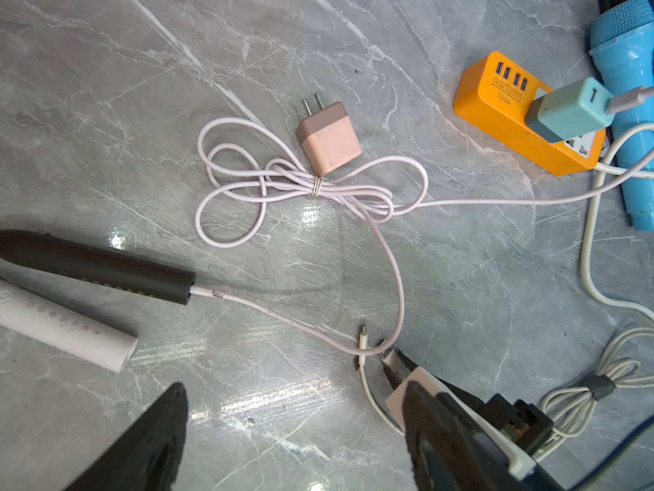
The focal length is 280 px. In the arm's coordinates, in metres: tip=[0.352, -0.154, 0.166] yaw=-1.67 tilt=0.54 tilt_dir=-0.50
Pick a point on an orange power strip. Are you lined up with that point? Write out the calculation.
Orange power strip: pixel (498, 91)
Spot straight below the gripper: (261, 312)
Gap right in the picture ≈ 0.222 m
Gap up in the picture ≈ 0.186 m
Picture right, in the arm's axes = (cos(yaw), sin(yaw)) = (cos(-1.67), sin(-1.67)) = (-0.099, -0.995)
Picture up, in the arm's axes = (-sin(yaw), cos(yaw)) = (0.995, -0.099)
Move = gap right × picture right + gap up × picture up = 0.222 × (-0.099, -0.995) + 0.186 × (0.995, -0.099) = (0.163, -0.239) m
Goal = tip + move = (0.352, -0.154) + (0.163, -0.239) = (0.515, -0.393) m
Distance to move = √(0.163² + (-0.239)²) = 0.289 m
Lined up (within 0.02 m)? 0.289 ≥ 0.02, so no
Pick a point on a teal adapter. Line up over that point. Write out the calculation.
Teal adapter: pixel (568, 113)
Spot straight below the gripper: (261, 312)
Gap right in the picture ≈ 0.257 m
Gap up in the picture ≈ 0.154 m
Picture right, in the arm's axes = (cos(yaw), sin(yaw)) = (cos(-1.67), sin(-1.67)) = (-0.099, -0.995)
Picture up, in the arm's axes = (-sin(yaw), cos(yaw)) = (0.995, -0.099)
Move = gap right × picture right + gap up × picture up = 0.257 × (-0.099, -0.995) + 0.154 × (0.995, -0.099) = (0.128, -0.271) m
Goal = tip + move = (0.352, -0.154) + (0.128, -0.271) = (0.480, -0.425) m
Distance to move = √(0.128² + (-0.271)²) = 0.300 m
Lined up before the move (within 0.02 m)? 0.300 ≥ 0.02, so no
